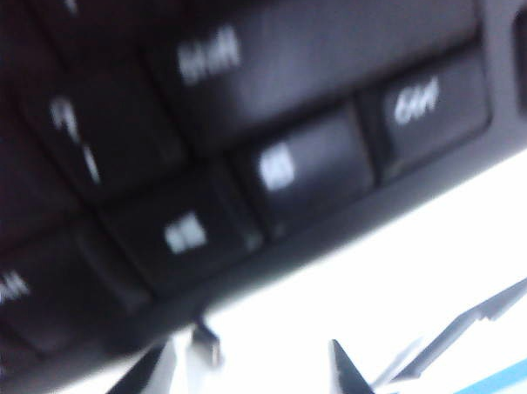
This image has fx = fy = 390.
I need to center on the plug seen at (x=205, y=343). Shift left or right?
My answer: left.

